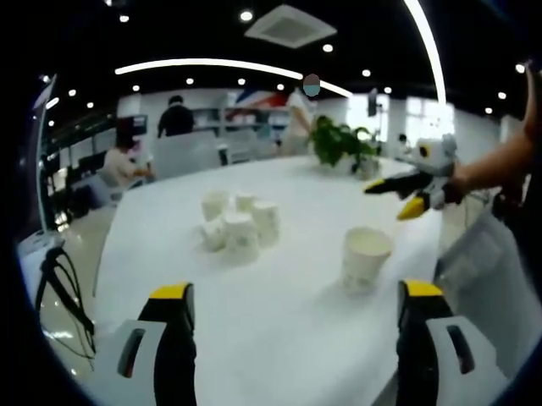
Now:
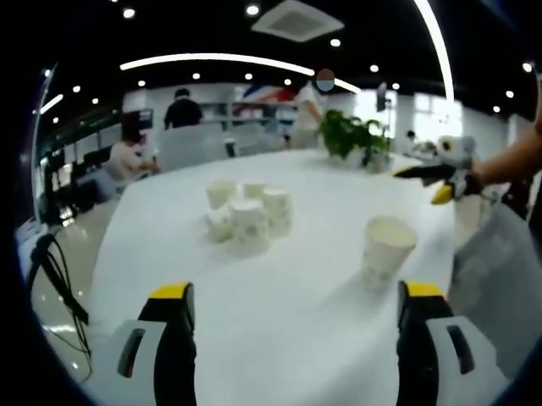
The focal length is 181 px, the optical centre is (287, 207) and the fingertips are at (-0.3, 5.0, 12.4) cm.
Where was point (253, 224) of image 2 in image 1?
[243, 235]
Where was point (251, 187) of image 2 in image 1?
[242, 200]
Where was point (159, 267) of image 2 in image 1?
[158, 274]
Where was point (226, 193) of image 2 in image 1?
[219, 205]
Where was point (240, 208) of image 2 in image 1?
[231, 221]
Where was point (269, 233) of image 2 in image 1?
[259, 244]
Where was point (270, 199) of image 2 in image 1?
[259, 212]
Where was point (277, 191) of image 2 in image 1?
[266, 204]
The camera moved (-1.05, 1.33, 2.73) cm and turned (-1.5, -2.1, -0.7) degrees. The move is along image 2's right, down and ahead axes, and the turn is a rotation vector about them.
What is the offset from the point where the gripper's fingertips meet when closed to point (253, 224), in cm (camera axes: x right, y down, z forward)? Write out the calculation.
Same point in image 1: (243, 235)
Lens distortion: small
With the camera's turn undone = (243, 235) rotated by (1.5, 2.1, 0.7) degrees = (250, 229)
Shift in y = 229 - 224 = 5 px, too small to triangulate
Depth ≈ 26.9 cm
Right of the camera ≈ -5.3 cm
Down from the camera ≈ 2.5 cm
Offset = (right, down, depth) - fingertips = (-5.3, 2.5, 26.9) - (-0.3, 5.0, 12.4) = (-5.0, -2.5, 14.5) cm
Is that point where the fingertips would close? no
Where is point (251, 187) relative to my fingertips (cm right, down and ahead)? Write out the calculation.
Same point in image 1: (242, 200)
Lens distortion: small
With the camera's turn undone = (242, 200) rotated by (1.5, 2.1, 0.7) degrees = (249, 195)
Shift in y = 195 - 187 = 8 px, too small to triangulate
Depth ≈ 35.9 cm
Right of the camera ≈ -7.5 cm
Down from the camera ≈ -4.1 cm
Offset = (right, down, depth) - fingertips = (-7.5, -4.1, 35.9) - (-0.3, 5.0, 12.4) = (-7.2, -9.1, 23.5) cm
Is that point where the fingertips would close? no
